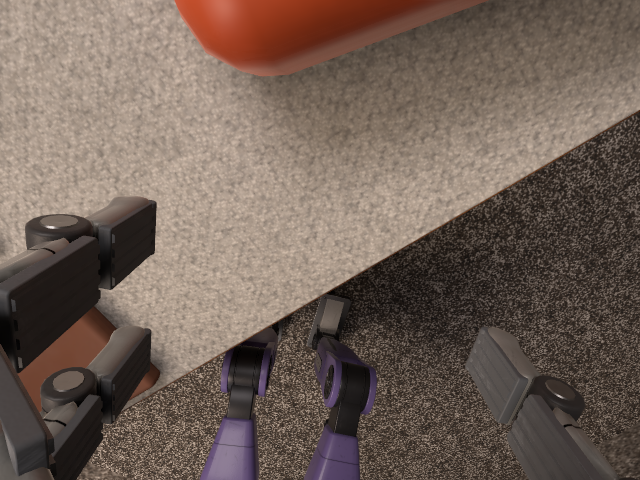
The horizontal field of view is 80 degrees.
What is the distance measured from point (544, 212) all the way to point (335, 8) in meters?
1.16

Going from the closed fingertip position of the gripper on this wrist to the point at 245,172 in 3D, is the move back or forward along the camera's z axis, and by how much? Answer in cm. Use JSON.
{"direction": "forward", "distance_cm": 16.0}

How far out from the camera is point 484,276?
3.898ft

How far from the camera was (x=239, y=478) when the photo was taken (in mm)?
672

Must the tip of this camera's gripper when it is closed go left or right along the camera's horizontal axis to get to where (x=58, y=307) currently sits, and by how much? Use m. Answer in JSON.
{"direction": "left", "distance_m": 0.059}

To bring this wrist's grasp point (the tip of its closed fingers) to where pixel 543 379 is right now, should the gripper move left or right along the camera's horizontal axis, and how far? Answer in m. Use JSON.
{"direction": "right", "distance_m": 0.074}

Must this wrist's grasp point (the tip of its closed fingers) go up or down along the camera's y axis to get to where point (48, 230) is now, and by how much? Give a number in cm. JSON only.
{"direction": "up", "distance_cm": 3.4}

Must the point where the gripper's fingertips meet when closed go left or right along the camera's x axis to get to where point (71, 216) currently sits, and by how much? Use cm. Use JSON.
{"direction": "left", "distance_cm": 6.8}

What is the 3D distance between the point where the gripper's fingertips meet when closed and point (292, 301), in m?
0.21

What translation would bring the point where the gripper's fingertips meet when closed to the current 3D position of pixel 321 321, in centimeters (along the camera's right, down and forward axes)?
(0.6, 22.6, 104.9)

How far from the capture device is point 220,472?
67.3cm

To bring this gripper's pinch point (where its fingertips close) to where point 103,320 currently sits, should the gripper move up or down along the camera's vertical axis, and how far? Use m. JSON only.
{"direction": "down", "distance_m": 0.043}

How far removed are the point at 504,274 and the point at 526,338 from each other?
0.27 metres

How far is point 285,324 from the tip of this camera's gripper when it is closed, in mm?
1137

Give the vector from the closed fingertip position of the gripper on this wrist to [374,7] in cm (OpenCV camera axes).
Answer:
(2.4, -12.9, 0.9)

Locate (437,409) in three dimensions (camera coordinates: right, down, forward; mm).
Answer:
(429, 618, 1385)

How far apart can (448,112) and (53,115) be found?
307 millimetres

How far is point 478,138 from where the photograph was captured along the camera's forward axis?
0.985 feet

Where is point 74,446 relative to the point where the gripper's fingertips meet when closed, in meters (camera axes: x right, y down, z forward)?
(-0.069, 0.027, -0.043)

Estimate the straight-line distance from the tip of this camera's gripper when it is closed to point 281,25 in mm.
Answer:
122
